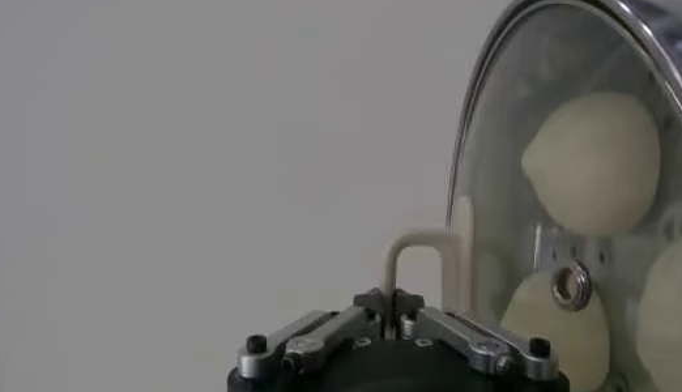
Input: Say the depth of the spot at (x=404, y=105). No need to be exact.
Output: 0.52 metres
Input: In this picture, how far from the camera is the spot at (x=183, y=259)? No need to be exact.
Output: 0.50 metres
Input: Quick one: depth of the spot at (x=353, y=141)? No need to be exact.
Output: 0.52 metres
Input: how far away is the spot at (x=205, y=58) from the camera in this shot
No need to be exact.
Output: 0.53 metres
Input: At what distance from the camera does the spot at (x=16, y=13) appear? No need to be exact.
Output: 0.54 metres
Input: Where along the depth axis is the spot at (x=5, y=357), counting from the camera? No need to be exact.
Output: 0.50 metres
